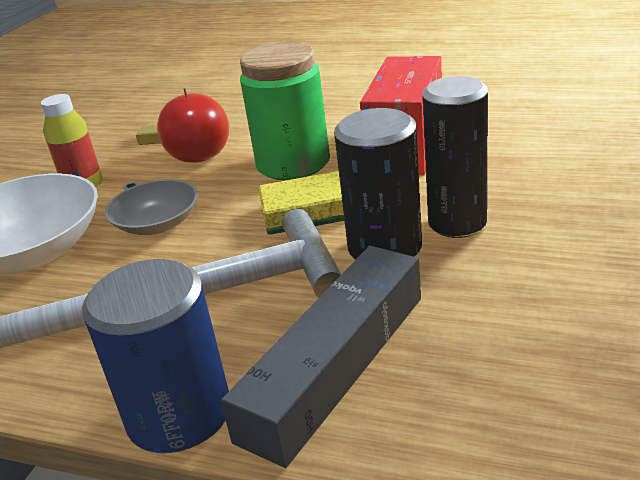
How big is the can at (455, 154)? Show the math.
Real size: about 13.9 cm
Endpoints: (455, 76), (455, 237)
Apparent size = 237 - 76 = 161 px
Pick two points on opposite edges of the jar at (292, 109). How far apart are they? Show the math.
Real size: about 7.9 cm
Endpoints: (247, 116), (323, 105)
Apparent size = sqrt((323 - 247)^2 + (116 - 105)^2) = 77 px
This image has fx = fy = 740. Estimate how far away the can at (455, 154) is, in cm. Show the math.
Depth = focal length * real size / apparent size = 740 * 13.9 / 161 = 63.9 cm
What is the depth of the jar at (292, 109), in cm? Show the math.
Depth = focal length * real size / apparent size = 740 * 7.9 / 77 = 75.9 cm
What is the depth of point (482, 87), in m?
0.59
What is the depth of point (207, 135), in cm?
80.8
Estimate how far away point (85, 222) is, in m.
0.69
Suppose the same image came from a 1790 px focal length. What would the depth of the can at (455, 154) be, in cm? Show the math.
Depth = focal length * real size / apparent size = 1790 * 13.9 / 161 = 154.5 cm
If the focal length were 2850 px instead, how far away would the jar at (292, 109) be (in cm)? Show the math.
Depth = focal length * real size / apparent size = 2850 * 7.9 / 77 = 292.4 cm
